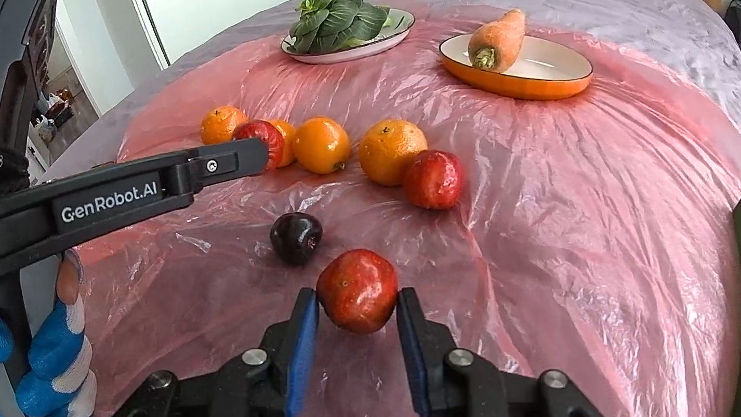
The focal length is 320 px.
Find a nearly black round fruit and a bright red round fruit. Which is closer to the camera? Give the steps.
Nearly black round fruit: pixel (295, 238), depth ≈ 16.4 cm
Bright red round fruit: pixel (358, 290), depth ≈ 11.0 cm
Comparison: 11.0 < 16.4
Closer to the camera: bright red round fruit
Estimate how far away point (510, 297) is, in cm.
12.4
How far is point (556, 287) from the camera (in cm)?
12.0
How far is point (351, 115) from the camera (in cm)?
25.2
